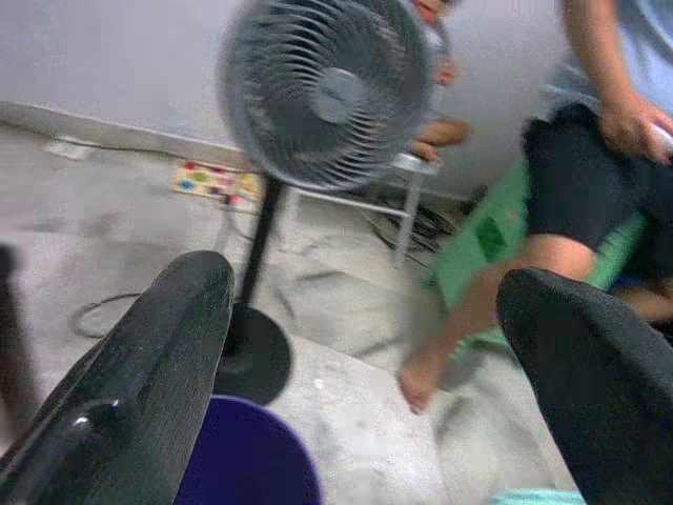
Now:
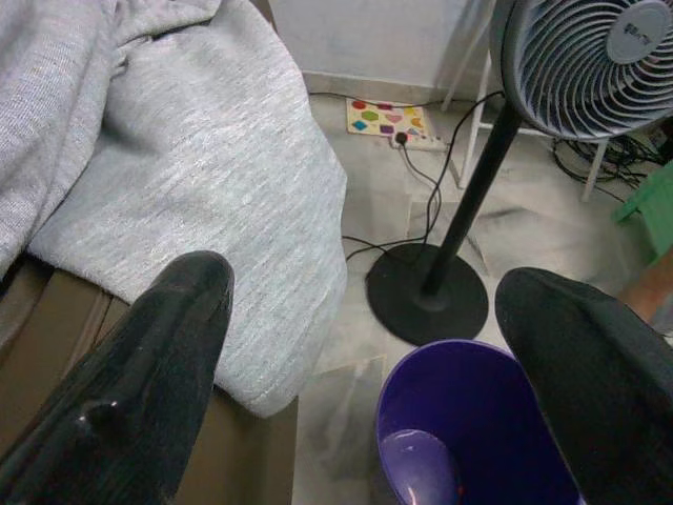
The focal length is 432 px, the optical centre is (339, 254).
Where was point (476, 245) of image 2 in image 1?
[290, 305]
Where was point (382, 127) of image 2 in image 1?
[210, 189]
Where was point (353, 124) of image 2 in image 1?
[179, 183]
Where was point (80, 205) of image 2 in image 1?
out of view
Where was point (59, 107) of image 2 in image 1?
out of view
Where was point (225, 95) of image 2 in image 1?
out of view
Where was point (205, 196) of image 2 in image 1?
out of view
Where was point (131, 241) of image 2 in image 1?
out of view
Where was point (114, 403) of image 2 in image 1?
on the gripper
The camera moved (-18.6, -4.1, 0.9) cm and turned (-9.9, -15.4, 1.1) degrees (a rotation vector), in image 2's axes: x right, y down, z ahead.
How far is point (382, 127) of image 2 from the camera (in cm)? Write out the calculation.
Same point in image 1: (210, 189)
Lens distortion: small
Without the rotation = (210, 189) rotated by (9.9, 15.4, -1.1) degrees = (325, 115)
Shift in x = 325 − 382 = -57 px
Pixels from centre = 325 − 339 = -14 px
Depth = (focal length × move right − pixels from centre × move ahead) / shift = (432 × (-18.6) − (-14) × 0.9) / (-57) = (-8035.2 − (-12.6)) / (-57) = -8022.6 / (-57) = 140.7 cm
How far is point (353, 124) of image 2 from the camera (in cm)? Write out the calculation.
Same point in image 1: (179, 183)
Lens distortion: small
Without the rotation = (179, 183) rotated by (9.9, 15.4, -1.1) degrees = (296, 112)
Shift in x = 296 − 353 = -57 px
Pixels from centre = 296 − 339 = -43 px
Depth = (focal length × move right − pixels from centre × move ahead) / shift = (432 × (-18.6) − (-43) × 0.9) / (-57) = (-8035.2 − (-38.7)) / (-57) = -7996.5 / (-57) = 140.3 cm
